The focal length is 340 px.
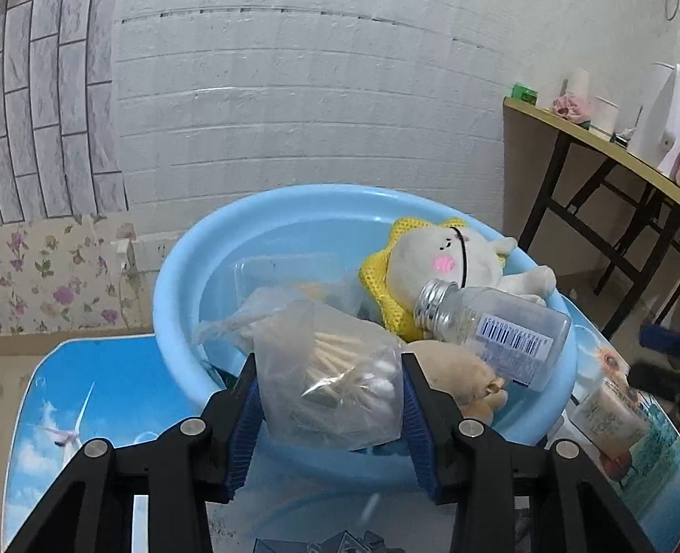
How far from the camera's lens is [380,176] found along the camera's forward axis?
2.510 feet

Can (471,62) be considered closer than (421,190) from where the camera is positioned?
Yes

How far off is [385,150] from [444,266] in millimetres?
594

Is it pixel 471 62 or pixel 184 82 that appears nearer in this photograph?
pixel 184 82

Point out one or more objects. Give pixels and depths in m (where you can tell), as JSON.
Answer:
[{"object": "blue basin", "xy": [195, 259], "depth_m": 0.199}, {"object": "clear plastic bottle", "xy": [499, 330]}, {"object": "low table", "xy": [68, 436], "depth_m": 0.162}, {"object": "white plush toy", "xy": [433, 259], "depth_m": 0.209}, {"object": "small wrapped packet", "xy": [604, 413], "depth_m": 0.192}, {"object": "tan soft toy", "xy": [460, 375], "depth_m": 0.136}]

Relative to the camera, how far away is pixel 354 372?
109 millimetres

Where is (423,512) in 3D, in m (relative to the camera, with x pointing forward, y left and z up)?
(0.166, -0.052, -0.143)

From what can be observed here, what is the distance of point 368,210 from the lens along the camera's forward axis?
296mm

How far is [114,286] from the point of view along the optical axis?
0.720 meters

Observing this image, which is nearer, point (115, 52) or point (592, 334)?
point (592, 334)

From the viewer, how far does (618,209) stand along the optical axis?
1121 millimetres

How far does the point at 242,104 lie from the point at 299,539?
66.2cm

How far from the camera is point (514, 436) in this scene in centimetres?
11.3

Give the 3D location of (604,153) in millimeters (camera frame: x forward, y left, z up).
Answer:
(482, -522, 239)

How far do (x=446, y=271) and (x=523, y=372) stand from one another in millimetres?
81

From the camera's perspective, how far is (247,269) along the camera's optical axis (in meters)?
0.235

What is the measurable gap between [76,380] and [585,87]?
1.162 meters

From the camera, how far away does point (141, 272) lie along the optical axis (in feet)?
2.354
